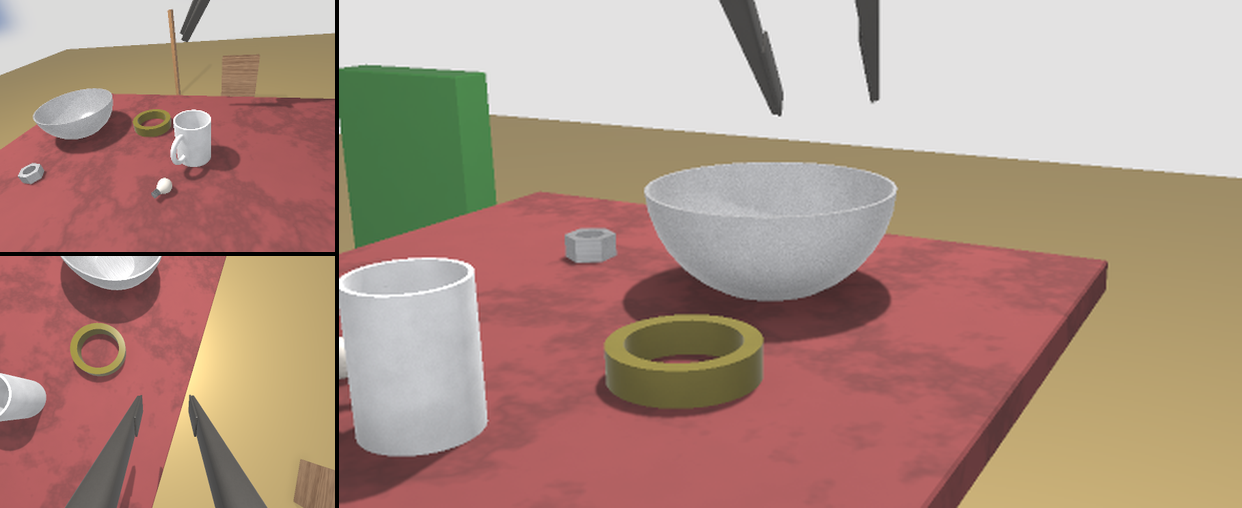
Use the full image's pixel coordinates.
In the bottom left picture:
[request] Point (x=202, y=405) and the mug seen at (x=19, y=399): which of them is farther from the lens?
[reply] point (x=202, y=405)
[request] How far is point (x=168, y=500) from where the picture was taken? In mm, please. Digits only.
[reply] 1023
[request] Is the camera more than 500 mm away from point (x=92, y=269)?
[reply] no
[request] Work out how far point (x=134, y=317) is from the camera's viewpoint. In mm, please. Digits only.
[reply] 371
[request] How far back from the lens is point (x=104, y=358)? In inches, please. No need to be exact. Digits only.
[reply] 14
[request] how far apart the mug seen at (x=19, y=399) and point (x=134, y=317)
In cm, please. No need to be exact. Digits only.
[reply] 25
